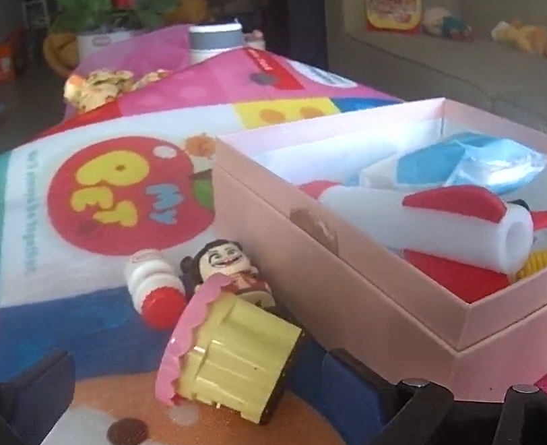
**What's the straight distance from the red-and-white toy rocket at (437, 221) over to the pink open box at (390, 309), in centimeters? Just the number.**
5.5

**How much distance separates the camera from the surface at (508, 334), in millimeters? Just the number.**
157

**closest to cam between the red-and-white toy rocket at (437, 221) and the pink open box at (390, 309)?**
pink open box

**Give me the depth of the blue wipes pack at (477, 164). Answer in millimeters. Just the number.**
256

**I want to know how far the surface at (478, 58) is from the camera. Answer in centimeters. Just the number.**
145.6

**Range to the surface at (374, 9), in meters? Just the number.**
1.981

